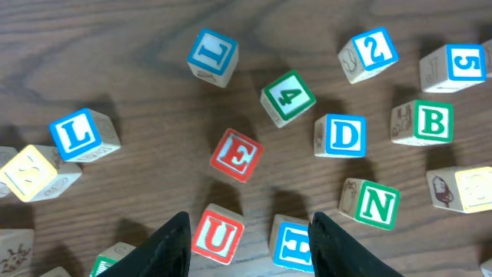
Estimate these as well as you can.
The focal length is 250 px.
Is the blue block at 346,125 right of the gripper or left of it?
Right.
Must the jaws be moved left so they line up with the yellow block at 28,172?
Yes.
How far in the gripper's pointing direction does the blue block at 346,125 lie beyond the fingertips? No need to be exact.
10cm.
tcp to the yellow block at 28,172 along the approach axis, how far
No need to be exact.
7cm.
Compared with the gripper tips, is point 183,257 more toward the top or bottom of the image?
Bottom.
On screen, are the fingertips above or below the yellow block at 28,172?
Below.
